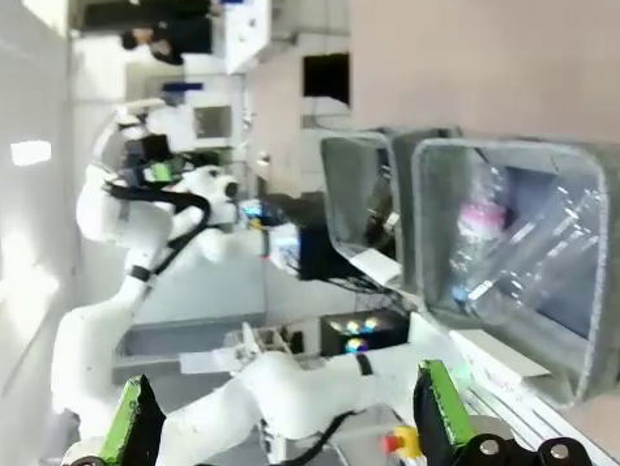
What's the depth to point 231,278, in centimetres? ~542.2 centimetres
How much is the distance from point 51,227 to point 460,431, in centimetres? ~475.1 centimetres
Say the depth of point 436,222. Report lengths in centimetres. ~57.9 centimetres
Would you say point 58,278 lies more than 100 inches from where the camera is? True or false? true
